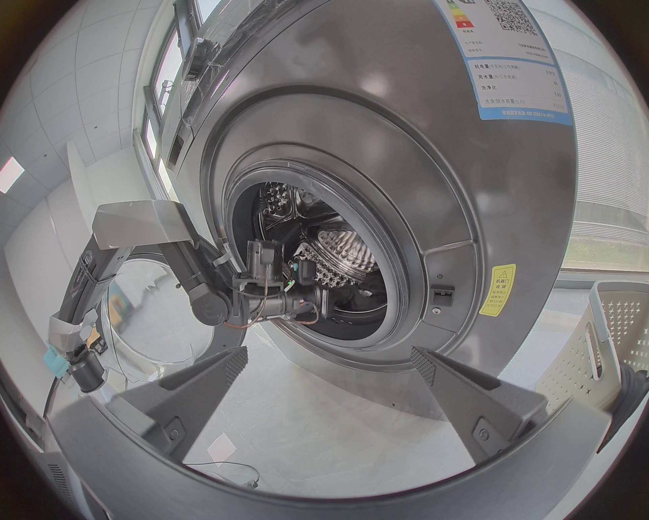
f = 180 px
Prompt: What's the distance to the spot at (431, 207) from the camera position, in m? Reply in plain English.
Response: The range from the camera to the spot at (431, 207) is 0.110 m.

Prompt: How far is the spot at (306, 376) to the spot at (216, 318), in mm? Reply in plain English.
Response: Measured point to point, the spot at (306, 376) and the spot at (216, 318) are 497 mm apart.

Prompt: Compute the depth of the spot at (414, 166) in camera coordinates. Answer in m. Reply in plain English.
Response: The spot at (414, 166) appears at a camera distance of 0.100 m.

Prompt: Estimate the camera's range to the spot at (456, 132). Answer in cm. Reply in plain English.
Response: The range from the camera to the spot at (456, 132) is 7.2 cm.

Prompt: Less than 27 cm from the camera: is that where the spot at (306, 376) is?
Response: Nope

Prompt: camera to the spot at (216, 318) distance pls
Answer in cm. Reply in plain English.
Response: From the viewpoint of this photo, the spot at (216, 318) is 22.3 cm away.

